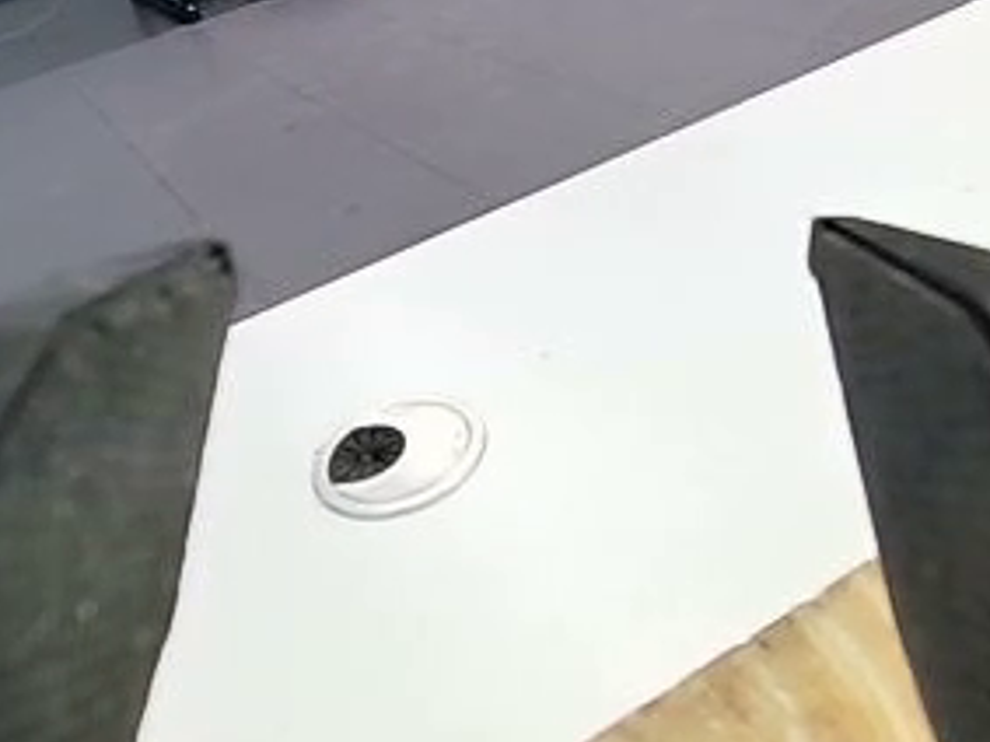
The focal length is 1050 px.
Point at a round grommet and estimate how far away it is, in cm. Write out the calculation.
Location: (400, 460)
Edge pixels: (322, 499), (476, 423)
Apparent size = sqrt((476 - 322)^2 + (499 - 423)^2) = 172 px
True size: about 6.1 cm
Distance from the camera = focal length * true size / apparent size = 1050 * 6.1 / 172 = 37.2 cm
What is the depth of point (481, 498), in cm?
34.9
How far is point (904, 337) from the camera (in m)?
0.079
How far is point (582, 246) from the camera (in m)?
0.470
